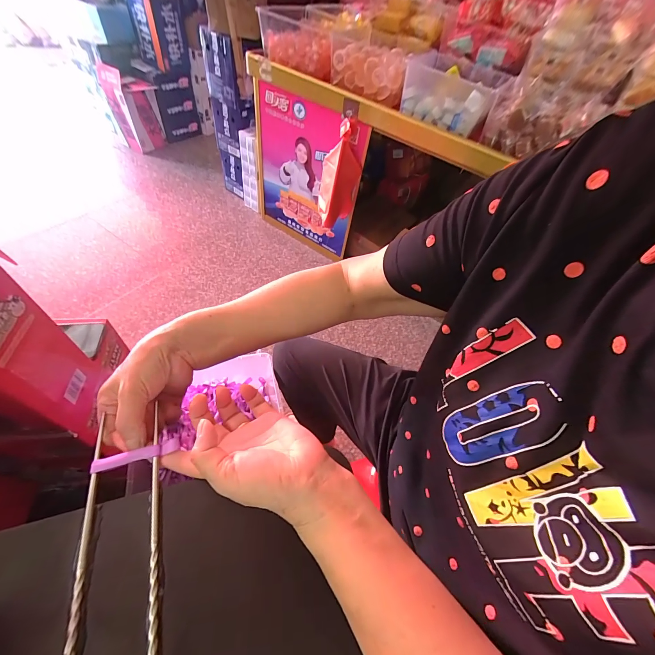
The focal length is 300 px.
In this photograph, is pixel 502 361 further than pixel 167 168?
No

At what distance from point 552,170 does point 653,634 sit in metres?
0.25

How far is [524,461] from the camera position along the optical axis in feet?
0.71

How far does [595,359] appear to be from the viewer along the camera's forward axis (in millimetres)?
174

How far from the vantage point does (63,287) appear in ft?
4.40

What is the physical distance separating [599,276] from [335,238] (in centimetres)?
146.1

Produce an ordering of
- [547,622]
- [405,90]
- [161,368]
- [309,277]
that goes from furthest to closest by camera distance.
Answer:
[405,90]
[309,277]
[161,368]
[547,622]

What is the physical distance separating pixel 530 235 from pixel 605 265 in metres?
0.04

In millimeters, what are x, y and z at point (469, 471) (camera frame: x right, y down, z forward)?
(120, 121, 249)

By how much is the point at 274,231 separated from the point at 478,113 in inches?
45.93

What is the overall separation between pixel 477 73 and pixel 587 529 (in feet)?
5.14

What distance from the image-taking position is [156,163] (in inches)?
88.34

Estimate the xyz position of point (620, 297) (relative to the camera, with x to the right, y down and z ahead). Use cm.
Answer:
(16.2, -1.7, 16.4)

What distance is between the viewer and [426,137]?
1060 mm

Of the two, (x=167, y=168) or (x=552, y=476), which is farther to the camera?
(x=167, y=168)

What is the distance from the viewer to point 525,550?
0.21 m

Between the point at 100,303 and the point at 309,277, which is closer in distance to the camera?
the point at 309,277

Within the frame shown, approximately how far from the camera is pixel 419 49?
48.42 inches

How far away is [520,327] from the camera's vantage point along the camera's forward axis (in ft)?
0.71

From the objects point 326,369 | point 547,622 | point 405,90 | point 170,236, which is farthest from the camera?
point 170,236

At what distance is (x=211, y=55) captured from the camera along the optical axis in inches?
60.04

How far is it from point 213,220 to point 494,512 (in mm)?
1957

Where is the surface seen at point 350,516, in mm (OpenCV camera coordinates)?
(17, 140, 219)
